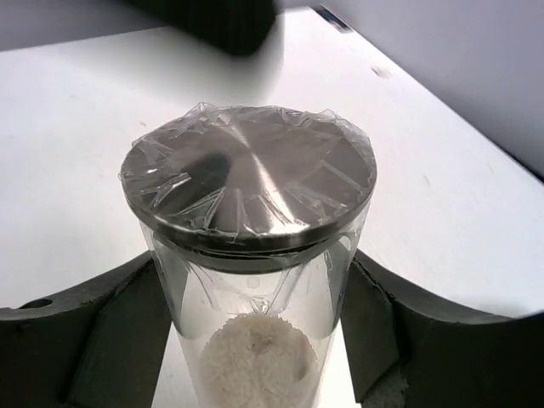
- the spot at pixel (394,212) depth from viewpoint: 16.8 inches.
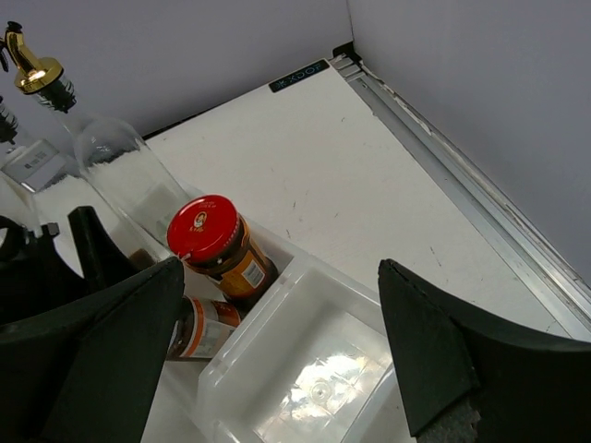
- the spot at pixel (374,295) depth from viewpoint: 11.8 inches.
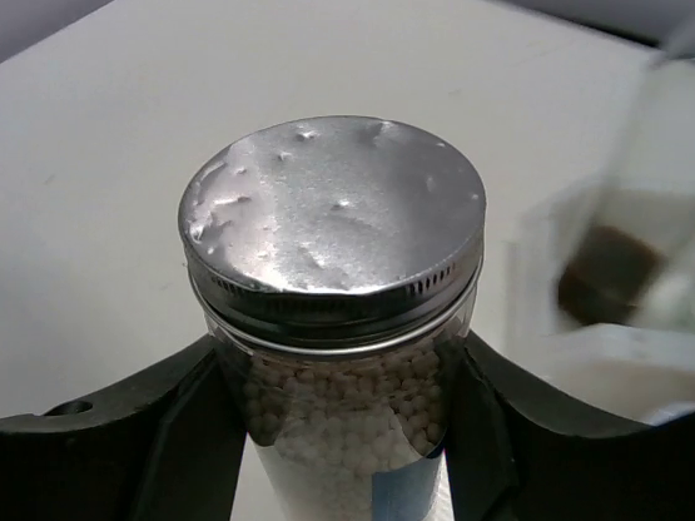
- the spot at pixel (20,82) depth from viewpoint: 23.5 inches.
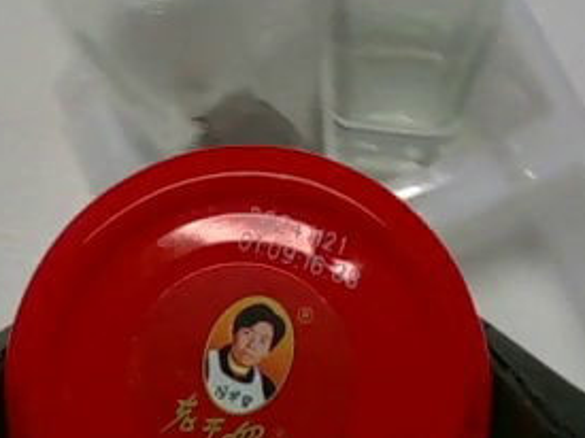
- the spot at pixel (73,245) depth from viewpoint: 4.4 inches.
